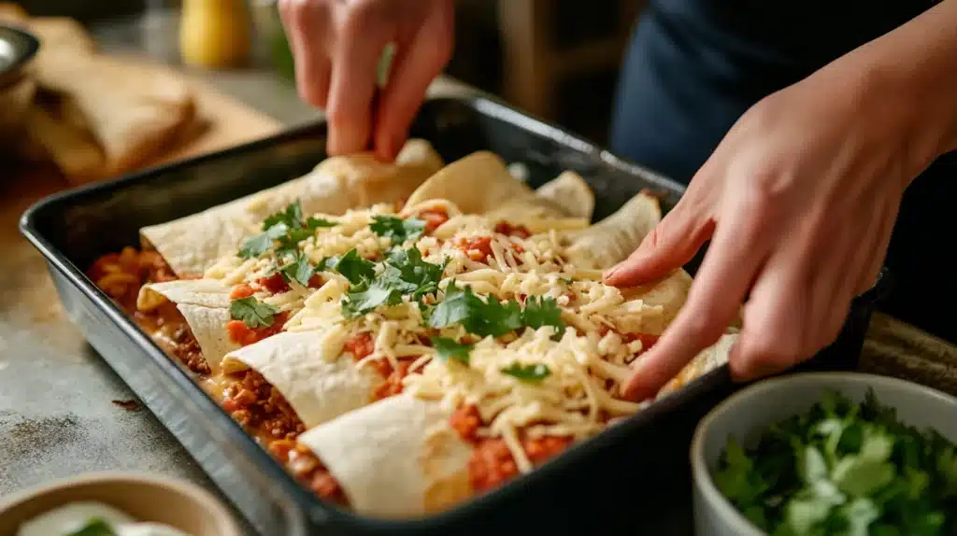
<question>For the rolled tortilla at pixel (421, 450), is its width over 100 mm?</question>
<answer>no</answer>
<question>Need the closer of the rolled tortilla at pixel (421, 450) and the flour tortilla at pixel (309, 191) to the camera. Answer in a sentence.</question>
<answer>When the rolled tortilla at pixel (421, 450) and the flour tortilla at pixel (309, 191) are compared by distance to the camera, the closer is the rolled tortilla.</answer>
